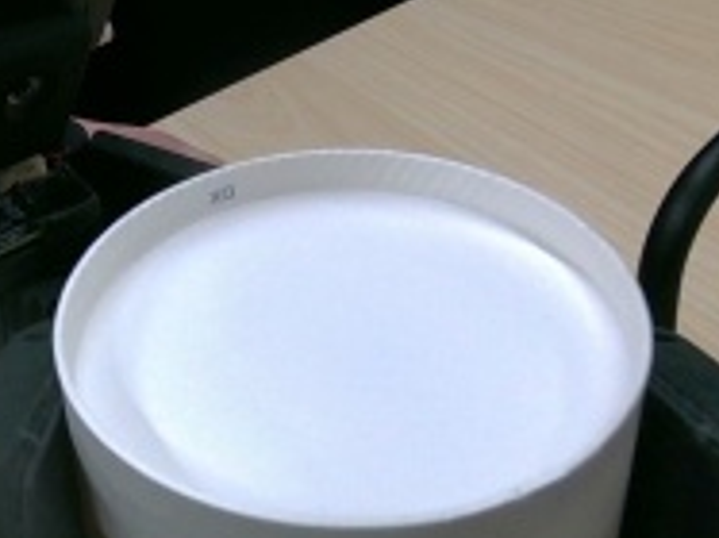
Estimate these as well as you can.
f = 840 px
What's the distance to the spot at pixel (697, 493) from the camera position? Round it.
roughly 8 centimeters

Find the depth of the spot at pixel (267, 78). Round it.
roughly 48 centimeters

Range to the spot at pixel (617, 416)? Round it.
roughly 7 centimeters

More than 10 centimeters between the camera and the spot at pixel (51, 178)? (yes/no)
yes

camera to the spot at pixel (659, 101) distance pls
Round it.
roughly 38 centimeters

